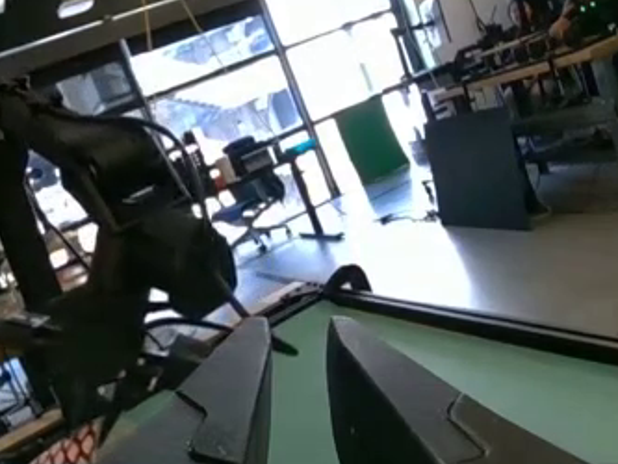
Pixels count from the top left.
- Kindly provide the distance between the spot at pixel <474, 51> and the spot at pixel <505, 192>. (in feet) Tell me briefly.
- I get 2.6 feet.
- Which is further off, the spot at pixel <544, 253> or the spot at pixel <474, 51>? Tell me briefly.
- The spot at pixel <474, 51> is the farther one.
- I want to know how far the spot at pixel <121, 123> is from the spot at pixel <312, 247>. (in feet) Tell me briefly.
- It comes to 11.3 feet.
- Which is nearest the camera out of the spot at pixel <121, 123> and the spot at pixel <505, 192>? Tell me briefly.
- The spot at pixel <121, 123> is closest.
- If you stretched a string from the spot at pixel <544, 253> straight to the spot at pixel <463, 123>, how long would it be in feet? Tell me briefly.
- About 2.7 feet, straight-line.
